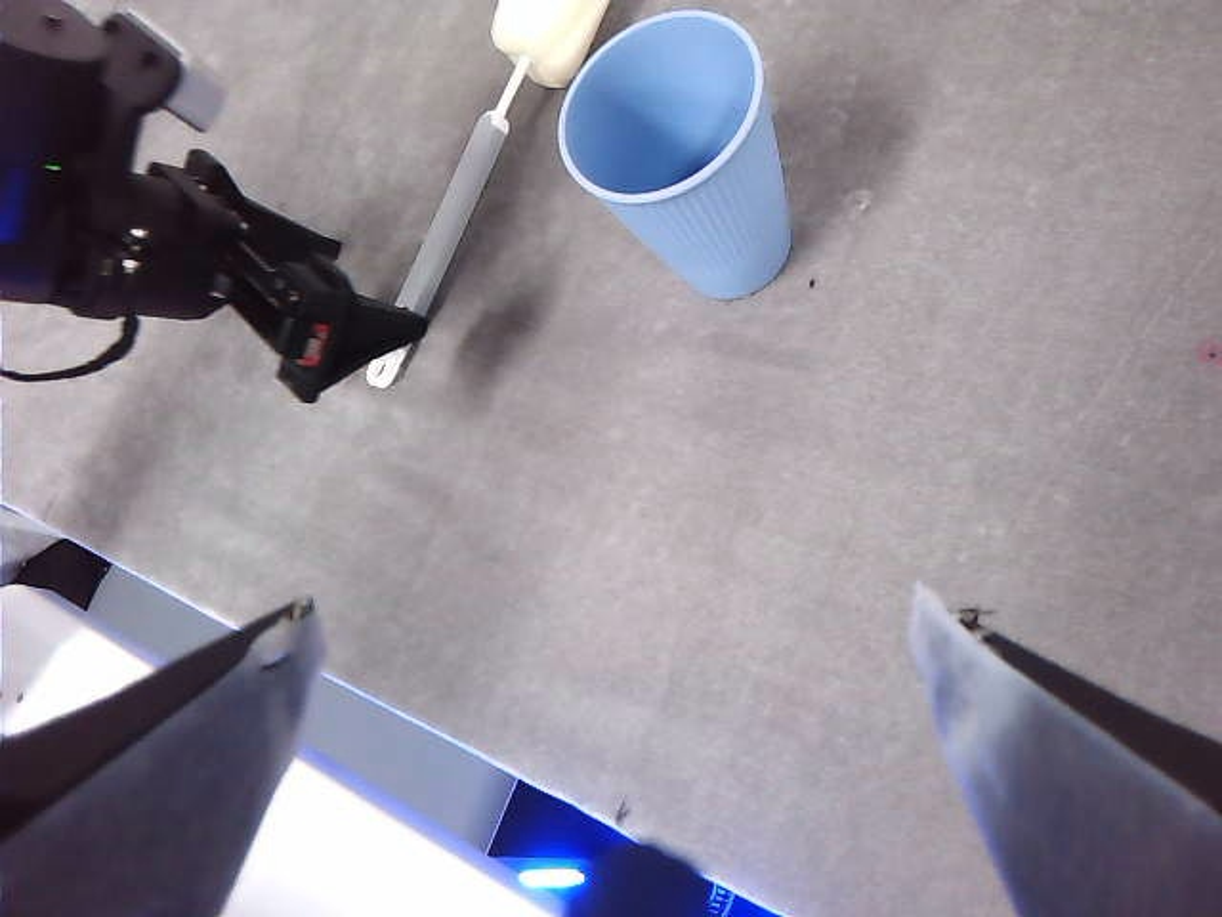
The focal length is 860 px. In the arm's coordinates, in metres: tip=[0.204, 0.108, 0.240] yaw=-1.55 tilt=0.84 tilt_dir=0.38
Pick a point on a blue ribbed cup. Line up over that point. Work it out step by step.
Blue ribbed cup: at (669, 134)
Going straight down, the gripper lands at: (837, 746)
Offset right in the image ~ -0.041 m
Offset up in the image ~ 0.249 m
Image right, in the arm's axes = (cos(yaw), sin(yaw)) = (cos(-1.55), sin(-1.55)) = (0.021, -1.000)
Image up, in the arm's axes = (-sin(yaw), cos(yaw)) = (1.000, 0.021)
Move = offset right * image right + offset up * image up = -0.041 * (0.021, -1.000) + 0.249 * (1.000, 0.021) = (0.248, 0.046) m
Target = tip + move = (0.204, 0.108) + (0.248, 0.046) = (0.452, 0.154) m
Distance to move = sqrt(0.248**2 + 0.046**2) = 0.252 m
Lined up before moving (within 0.02 m)? 0.252 >= 0.02, so no
